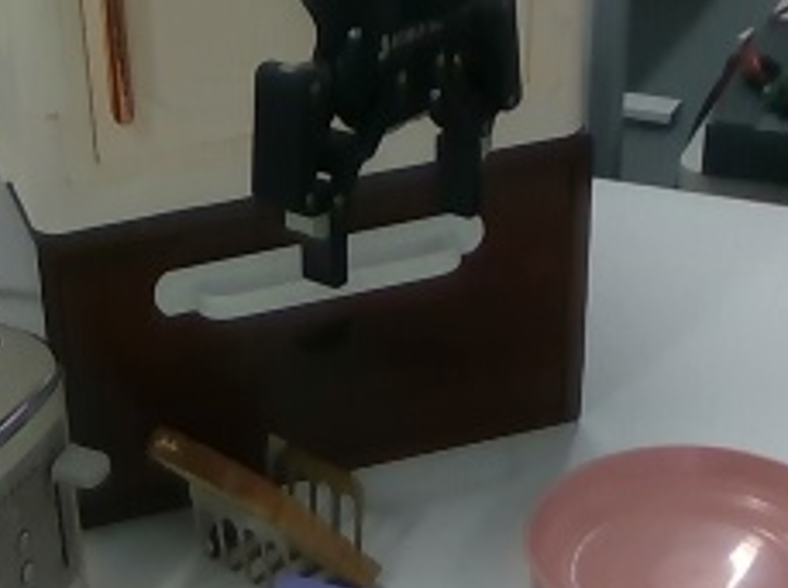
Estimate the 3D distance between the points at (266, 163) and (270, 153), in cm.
0.5
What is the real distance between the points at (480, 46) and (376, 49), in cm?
8.4
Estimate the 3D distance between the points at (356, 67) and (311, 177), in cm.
4.9
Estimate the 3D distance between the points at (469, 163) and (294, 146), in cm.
12.3
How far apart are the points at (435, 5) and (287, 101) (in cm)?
7.2
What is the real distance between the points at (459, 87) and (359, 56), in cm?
6.5
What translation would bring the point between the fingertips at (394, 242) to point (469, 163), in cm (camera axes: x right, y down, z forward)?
3.5, -3.6, 0.7
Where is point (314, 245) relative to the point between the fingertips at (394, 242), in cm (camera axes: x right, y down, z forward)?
-4.0, 0.4, -4.4
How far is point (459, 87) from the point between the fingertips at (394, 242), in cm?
7.6
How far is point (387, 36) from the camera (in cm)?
88.0
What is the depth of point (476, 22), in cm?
93.0
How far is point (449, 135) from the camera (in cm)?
95.6
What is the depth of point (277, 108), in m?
0.866
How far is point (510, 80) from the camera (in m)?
0.947
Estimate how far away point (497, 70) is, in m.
0.941
